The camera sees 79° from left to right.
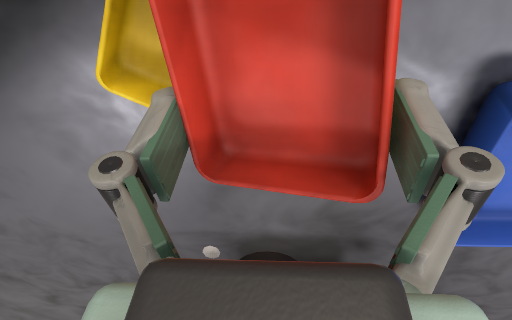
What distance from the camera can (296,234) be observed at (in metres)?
0.316

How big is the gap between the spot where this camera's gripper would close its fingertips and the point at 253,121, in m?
0.016

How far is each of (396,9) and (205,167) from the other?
9.6 cm

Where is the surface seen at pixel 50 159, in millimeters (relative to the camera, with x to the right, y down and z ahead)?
(-170, 0, 259)

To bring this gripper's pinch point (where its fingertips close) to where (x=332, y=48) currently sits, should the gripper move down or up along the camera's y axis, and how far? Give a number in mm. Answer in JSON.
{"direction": "up", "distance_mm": 20}

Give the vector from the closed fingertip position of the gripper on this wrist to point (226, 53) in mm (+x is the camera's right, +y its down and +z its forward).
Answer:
(-24, -24, -3)

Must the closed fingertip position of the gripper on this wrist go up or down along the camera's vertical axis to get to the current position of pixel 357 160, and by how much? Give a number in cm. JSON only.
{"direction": "down", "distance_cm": 2.0}

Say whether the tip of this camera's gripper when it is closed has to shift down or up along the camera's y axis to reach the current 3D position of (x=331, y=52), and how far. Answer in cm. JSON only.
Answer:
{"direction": "up", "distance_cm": 1.9}

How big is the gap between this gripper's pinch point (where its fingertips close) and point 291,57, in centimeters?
2.4

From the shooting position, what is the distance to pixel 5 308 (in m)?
0.548

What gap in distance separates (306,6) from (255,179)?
0.070 metres

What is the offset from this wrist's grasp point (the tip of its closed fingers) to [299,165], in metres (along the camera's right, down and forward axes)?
(0.008, 0.023, 0.005)

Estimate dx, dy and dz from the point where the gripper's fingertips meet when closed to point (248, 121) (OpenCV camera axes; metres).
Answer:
(-0.015, 0.002, 0.010)

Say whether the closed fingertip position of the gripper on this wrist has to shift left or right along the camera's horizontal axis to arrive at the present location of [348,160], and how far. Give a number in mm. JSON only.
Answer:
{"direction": "right", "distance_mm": 28}

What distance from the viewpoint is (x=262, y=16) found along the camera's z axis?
117 millimetres

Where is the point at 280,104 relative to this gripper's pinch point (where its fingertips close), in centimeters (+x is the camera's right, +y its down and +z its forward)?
(-0.1, -0.3, -0.1)

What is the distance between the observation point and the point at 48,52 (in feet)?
0.620

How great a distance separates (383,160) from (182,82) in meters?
0.080

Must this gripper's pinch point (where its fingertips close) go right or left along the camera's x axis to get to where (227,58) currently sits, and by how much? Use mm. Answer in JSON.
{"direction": "left", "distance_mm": 24}

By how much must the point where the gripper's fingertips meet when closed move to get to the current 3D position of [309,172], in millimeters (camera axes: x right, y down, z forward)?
(11, 26, -1)
